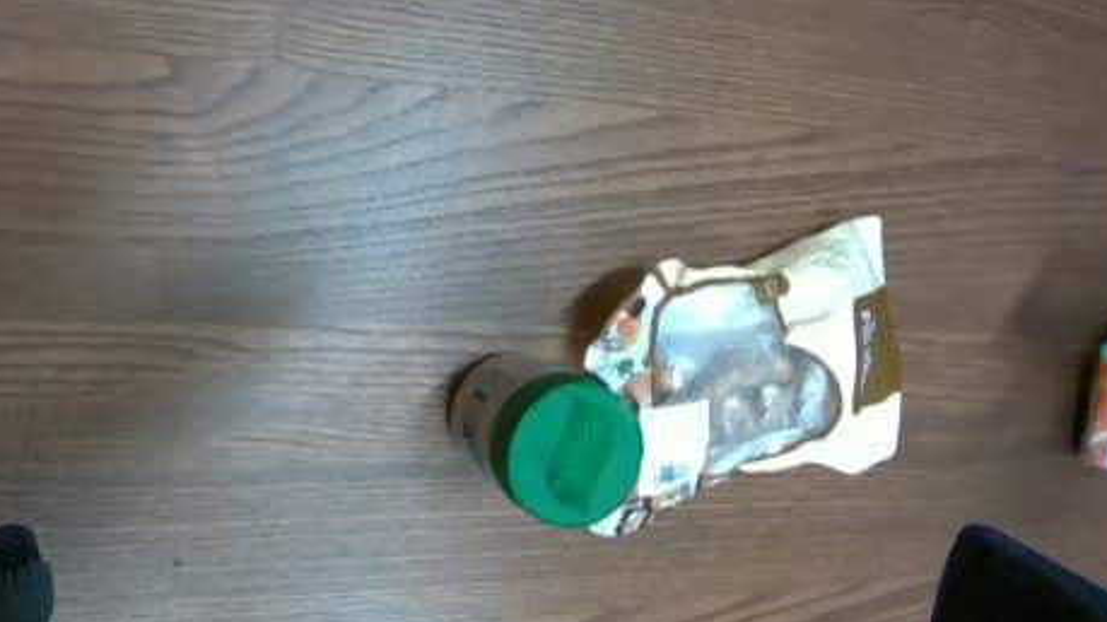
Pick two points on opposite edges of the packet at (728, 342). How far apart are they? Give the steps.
Real size ≈ 12.4 cm
Edges: (712, 268), (757, 470)
Apparent size = √((757 − 712)² + (470 − 268)²) = 207 px
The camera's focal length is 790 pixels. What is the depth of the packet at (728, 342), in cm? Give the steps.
Distance = focal length × real size ÷ apparent size = 790 × 12.4 ÷ 207 = 47.3 cm
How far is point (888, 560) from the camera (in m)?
0.509
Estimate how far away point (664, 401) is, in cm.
42.7
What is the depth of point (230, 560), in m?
0.385
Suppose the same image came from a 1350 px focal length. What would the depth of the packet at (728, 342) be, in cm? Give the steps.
Distance = focal length × real size ÷ apparent size = 1350 × 12.4 ÷ 207 = 80.9 cm
